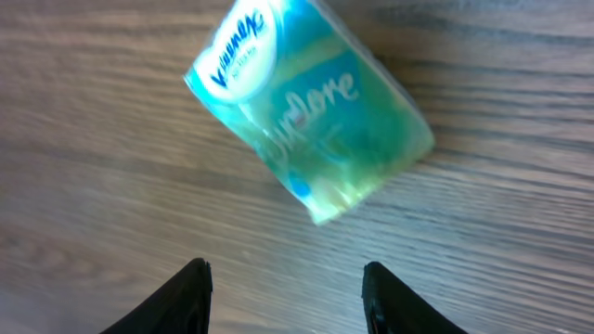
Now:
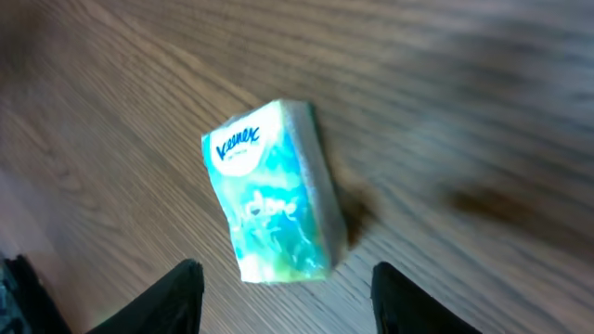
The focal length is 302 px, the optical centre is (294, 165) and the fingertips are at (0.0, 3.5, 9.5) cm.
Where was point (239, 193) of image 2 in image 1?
[267, 111]
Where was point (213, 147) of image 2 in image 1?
[206, 78]
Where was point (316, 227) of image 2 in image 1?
[386, 87]
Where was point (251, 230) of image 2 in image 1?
[302, 151]
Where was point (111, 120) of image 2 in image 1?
[64, 155]
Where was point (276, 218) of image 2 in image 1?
[329, 112]
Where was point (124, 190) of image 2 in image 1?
[118, 227]
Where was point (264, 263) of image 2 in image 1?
[337, 186]
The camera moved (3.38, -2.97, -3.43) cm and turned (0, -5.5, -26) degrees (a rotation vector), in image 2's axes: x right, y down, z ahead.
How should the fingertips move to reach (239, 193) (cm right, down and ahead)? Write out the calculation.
In image 1: (267, 111)
Lens distortion: small
Corrected for the turn = (267, 111) rotated by (0, 5.5, 26) degrees = (321, 111)
Shift in x = 321 - 239 = 82 px
Pixels from centre = 321 - 294 = 27 px
Depth = (focal length * move right - pixels from centre * move ahead) / shift = (302 * 3.38 - 27 * (-3.43)) / 82 = (1020.76 - (-92.61)) / 82 = 1113.37 / 82 = 13.6 cm
Right of the camera = (x - centre x) * depth / focal length = (239 - 294) * 13.6 / 302 = -2.5 cm
Down from the camera = (y - centre y) * depth / focal length = (193 - 165) * 13.6 / 302 = 1.3 cm
Offset = (right, down, depth) - fingertips = (-2.5, 1.3, 13.6) - (0.0, 3.5, 9.5) = (-2.5, -2.2, 4.1) cm
Between the fingers? no
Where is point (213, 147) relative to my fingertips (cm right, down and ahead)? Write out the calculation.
In image 1: (206, 78)
Lens distortion: small
Corrected for the turn = (206, 78) rotated by (0, 5.5, 26) degrees = (282, 57)
Shift in y = 57 - 147 = -90 px
Pixels from centre = 57 - 165 = -108 px
Depth = (focal length * move down - pixels from centre * move ahead) / shift = (302 * (-2.97) - (-108) * (-3.43)) / (-90) = (-896.94 - 370.44) / (-90) = -1267.38 / (-90) = 14.1 cm
Right of the camera = (x - centre x) * depth / focal length = (213 - 294) * 14.1 / 302 = -3.8 cm
Down from the camera = (y - centre y) * depth / focal length = (147 - 165) * 14.1 / 302 = -0.8 cm
Offset = (right, down, depth) - fingertips = (-3.8, -0.8, 14.1) - (0.0, 3.5, 9.5) = (-3.8, -4.3, 4.6) cm
Between the fingers? no
